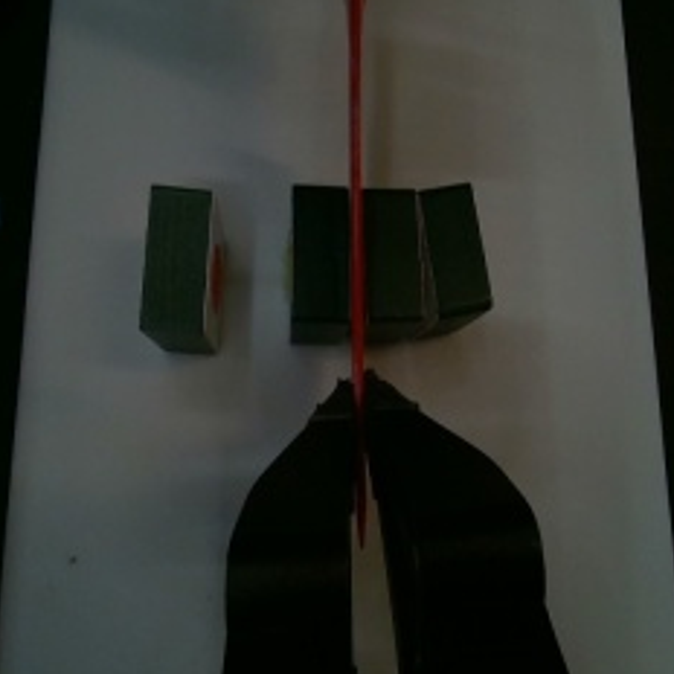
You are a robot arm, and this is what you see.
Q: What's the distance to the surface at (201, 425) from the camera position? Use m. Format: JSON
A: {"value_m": 0.156}
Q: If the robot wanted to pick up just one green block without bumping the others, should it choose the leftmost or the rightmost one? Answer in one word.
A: Leftmost
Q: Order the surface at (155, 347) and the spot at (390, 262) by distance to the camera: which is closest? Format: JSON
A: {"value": "spot at (390, 262)"}
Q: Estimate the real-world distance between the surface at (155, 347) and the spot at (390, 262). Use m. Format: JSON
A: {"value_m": 0.085}
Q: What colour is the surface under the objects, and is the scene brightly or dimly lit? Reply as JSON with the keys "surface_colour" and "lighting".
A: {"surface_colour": "white", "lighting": "dim"}
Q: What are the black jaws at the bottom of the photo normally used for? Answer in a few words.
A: gripping and holding objects
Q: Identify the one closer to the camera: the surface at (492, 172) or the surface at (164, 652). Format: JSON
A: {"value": "surface at (164, 652)"}
